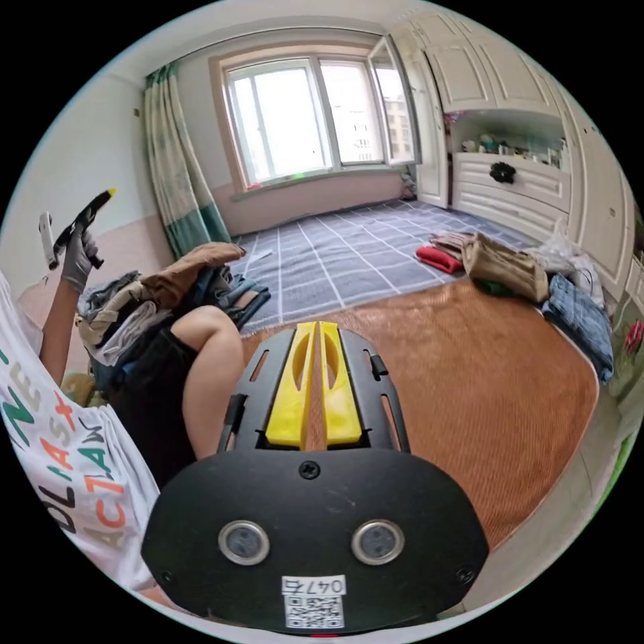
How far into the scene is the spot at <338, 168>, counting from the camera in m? 1.81 meters
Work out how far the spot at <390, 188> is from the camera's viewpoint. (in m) 1.95 meters
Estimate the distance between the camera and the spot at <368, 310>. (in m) 0.66 meters
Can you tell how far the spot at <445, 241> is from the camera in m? 0.81 meters
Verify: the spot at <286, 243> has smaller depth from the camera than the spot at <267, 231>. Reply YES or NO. YES
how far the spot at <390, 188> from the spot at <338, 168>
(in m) 0.70 meters
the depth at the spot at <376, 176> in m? 1.84 meters
